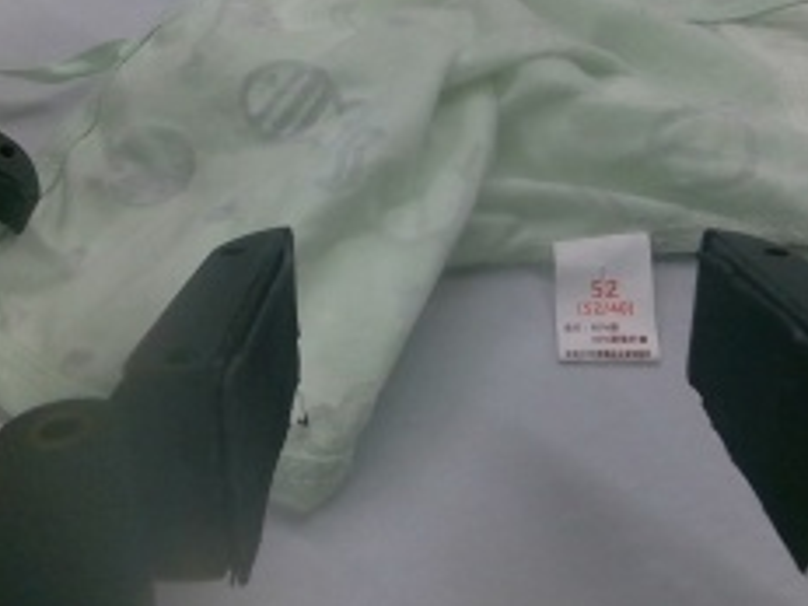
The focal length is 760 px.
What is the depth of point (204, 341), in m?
0.07
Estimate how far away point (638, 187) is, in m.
0.17
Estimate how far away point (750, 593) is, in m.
0.12
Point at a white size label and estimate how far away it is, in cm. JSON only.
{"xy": [603, 295], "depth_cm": 15.4}
